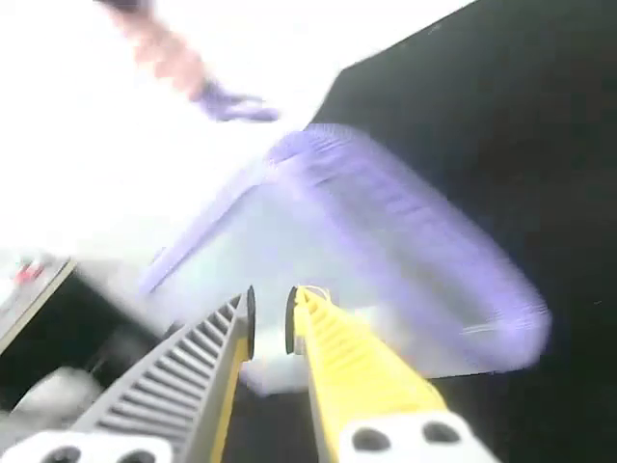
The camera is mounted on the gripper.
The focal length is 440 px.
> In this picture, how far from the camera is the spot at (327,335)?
10.8 centimetres.
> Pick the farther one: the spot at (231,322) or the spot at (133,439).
The spot at (231,322).
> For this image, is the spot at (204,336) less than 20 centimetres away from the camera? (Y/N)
Y.
